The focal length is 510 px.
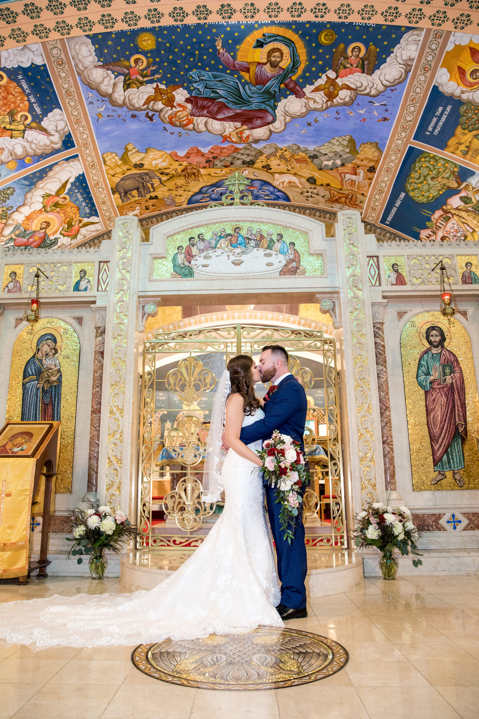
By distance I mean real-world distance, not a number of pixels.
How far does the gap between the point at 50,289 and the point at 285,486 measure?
5.76 m

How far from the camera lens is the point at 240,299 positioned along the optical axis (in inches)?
326

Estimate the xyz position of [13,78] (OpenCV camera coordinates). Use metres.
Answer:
(-4.21, -5.22, 9.47)

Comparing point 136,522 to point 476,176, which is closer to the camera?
point 136,522

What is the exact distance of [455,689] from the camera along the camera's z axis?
282cm

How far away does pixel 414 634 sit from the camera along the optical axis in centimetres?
390

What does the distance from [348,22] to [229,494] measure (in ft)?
26.9

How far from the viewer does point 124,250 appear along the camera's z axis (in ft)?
27.2

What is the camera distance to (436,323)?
852 centimetres

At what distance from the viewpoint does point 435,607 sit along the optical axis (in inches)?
191

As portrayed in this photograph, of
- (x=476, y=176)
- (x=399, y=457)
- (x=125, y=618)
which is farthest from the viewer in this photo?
(x=476, y=176)

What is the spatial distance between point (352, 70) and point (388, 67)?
0.66 metres

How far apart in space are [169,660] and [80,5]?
9261 millimetres

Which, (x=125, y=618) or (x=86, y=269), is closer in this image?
(x=125, y=618)

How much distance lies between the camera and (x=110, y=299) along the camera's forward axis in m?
8.11

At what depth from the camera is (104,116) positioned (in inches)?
415

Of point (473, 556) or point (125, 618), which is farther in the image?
point (473, 556)

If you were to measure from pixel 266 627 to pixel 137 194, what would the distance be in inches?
438

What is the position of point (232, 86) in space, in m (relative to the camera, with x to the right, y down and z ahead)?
(-0.14, -5.42, 10.10)

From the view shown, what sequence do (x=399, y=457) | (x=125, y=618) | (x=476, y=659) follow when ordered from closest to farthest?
(x=476, y=659) < (x=125, y=618) < (x=399, y=457)

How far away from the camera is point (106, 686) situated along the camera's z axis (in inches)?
114

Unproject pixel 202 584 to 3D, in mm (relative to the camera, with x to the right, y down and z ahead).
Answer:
(-303, 1859, 4203)

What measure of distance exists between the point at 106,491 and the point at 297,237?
4962 mm
